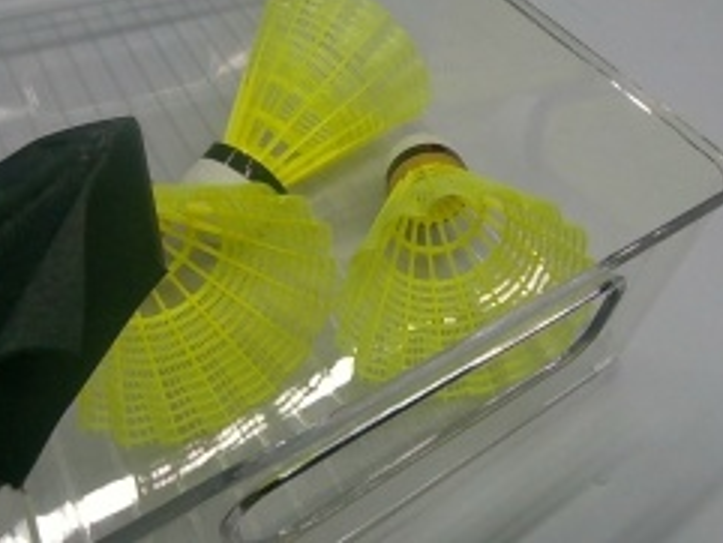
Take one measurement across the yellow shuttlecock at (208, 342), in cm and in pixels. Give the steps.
Physical size ≈ 6.9 cm
Endpoints: (172, 443), (265, 187)
Apparent size = √((265 - 172)² + (443 - 187)²) = 272 px
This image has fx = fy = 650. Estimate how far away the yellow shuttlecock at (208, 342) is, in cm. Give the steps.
Depth = focal length × physical size / apparent size = 650 × 6.9 / 272 = 16.5 cm
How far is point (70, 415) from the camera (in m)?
0.159
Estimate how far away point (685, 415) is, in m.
0.184
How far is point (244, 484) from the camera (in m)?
0.087
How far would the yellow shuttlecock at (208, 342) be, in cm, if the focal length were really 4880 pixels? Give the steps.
Depth = focal length × physical size / apparent size = 4880 × 6.9 / 272 = 123.8 cm
